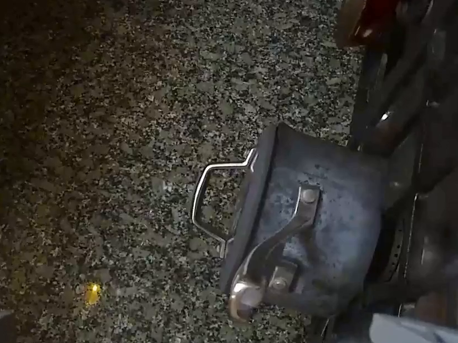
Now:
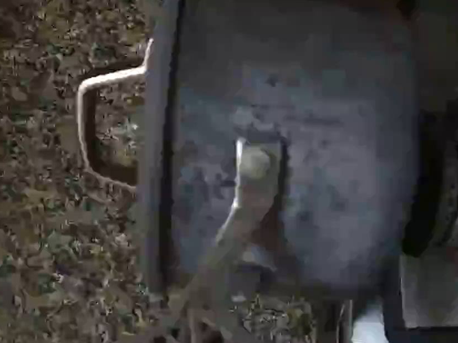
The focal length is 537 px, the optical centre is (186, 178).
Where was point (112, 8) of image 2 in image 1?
[201, 104]
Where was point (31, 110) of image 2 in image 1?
[134, 161]
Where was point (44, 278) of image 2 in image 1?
[125, 277]
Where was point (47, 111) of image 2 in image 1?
[145, 164]
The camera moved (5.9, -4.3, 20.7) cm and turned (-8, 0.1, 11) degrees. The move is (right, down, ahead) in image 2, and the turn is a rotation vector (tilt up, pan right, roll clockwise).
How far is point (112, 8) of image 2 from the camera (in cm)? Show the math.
In image 1: (201, 104)
Lens distortion: small
Corrected for the turn = (201, 104) rotated by (8, -0.1, -11) degrees = (178, 25)
Disparity in x = 178 - 112 = 66 px
Pixels from centre = 178 - 186 = -8 px
Depth = (focal length · move right - pixels from centre · move ahead) / disparity = (537 · 5.9 - (-8) · 20.7) / 66 = (3168.3 - (-165.6)) / 66 = 3333.9 / 66 = 50.5 cm
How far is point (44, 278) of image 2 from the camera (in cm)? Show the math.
In image 1: (125, 277)
Lens distortion: small
Corrected for the turn = (125, 277) rotated by (8, -0.1, -11) degrees = (138, 211)
Disparity in x = 138 - 44 = 94 px
Pixels from centre = 138 - 186 = -48 px
Depth = (focal length · move right - pixels from centre · move ahead) / disparity = (537 · 5.9 - (-48) · 20.7) / 94 = (3168.3 - (-993.6)) / 94 = 4161.9 / 94 = 44.3 cm
